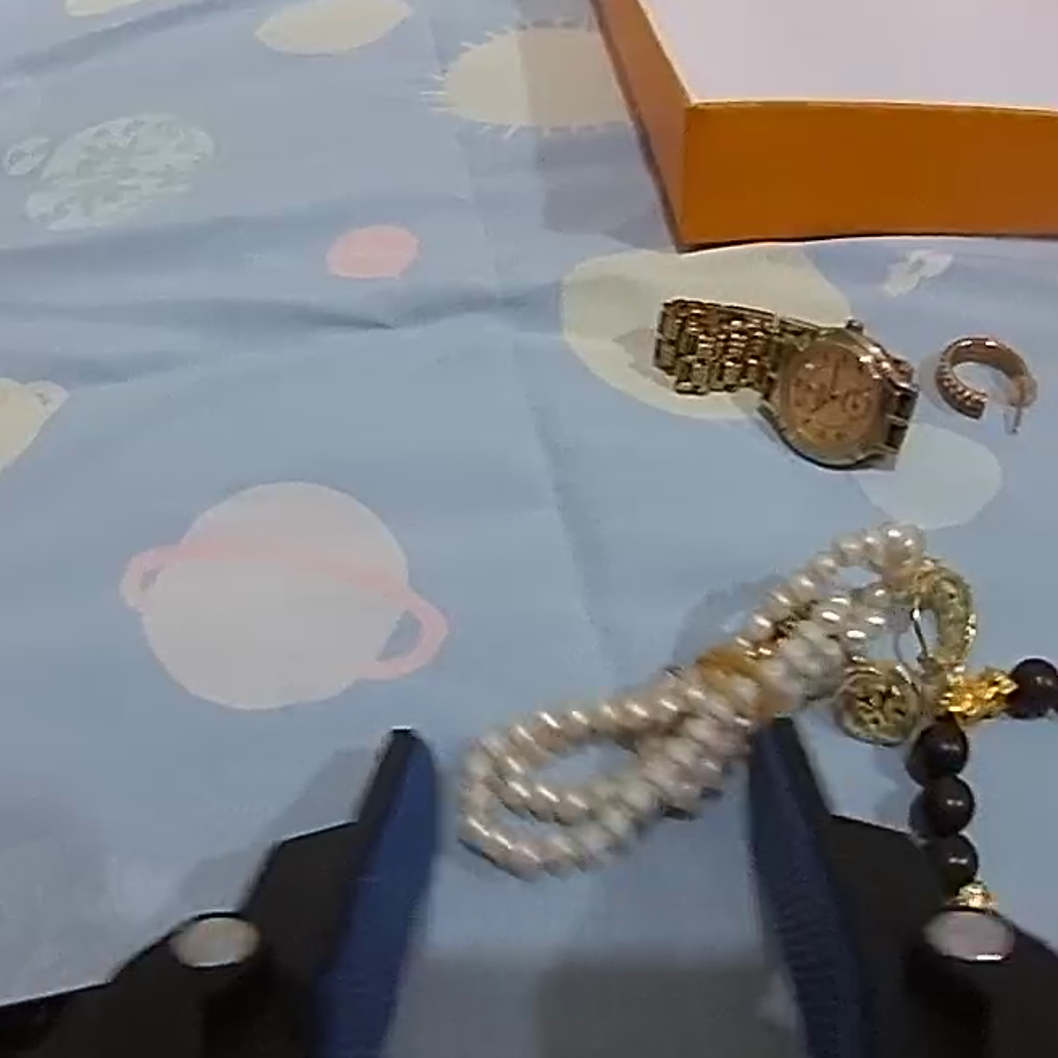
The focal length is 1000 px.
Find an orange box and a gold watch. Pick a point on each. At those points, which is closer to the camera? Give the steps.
Orange box: pixel (831, 47), depth ~ 26.5 cm
Gold watch: pixel (841, 397), depth ~ 16.0 cm
Depths: 16.0 < 26.5
Answer: gold watch
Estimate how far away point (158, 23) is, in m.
0.287
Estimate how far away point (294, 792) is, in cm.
12.5
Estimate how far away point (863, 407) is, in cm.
15.8
